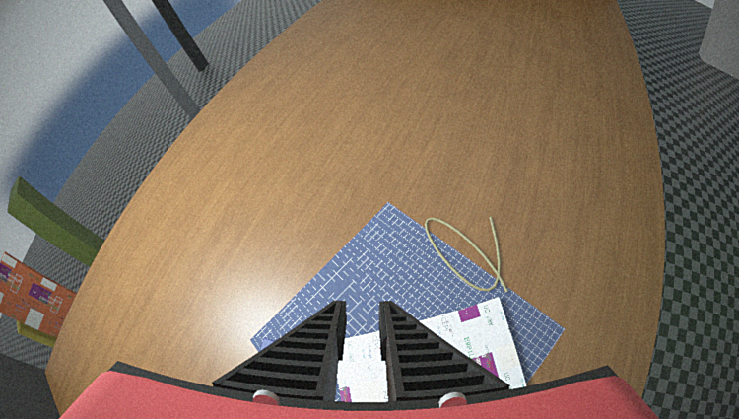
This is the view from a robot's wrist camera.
Query: Say the depth of the surface at (612,311). Roughly is fine. Don't use digits.
Result: thirty centimetres
Query: Say the depth of the surface at (526,135). Roughly is fine. Don't use digits.
Result: forty-eight centimetres
Query: Say the depth of the surface at (416,159). Roughly is fine. Don't use digits.
Result: fifty-one centimetres
Query: Say the depth of the surface at (585,45). Roughly is fine. Don't use digits.
Result: fifty-seven centimetres
Query: Say the depth of the surface at (167,148). Roughly is fine. Don't use digits.
Result: two hundred one centimetres
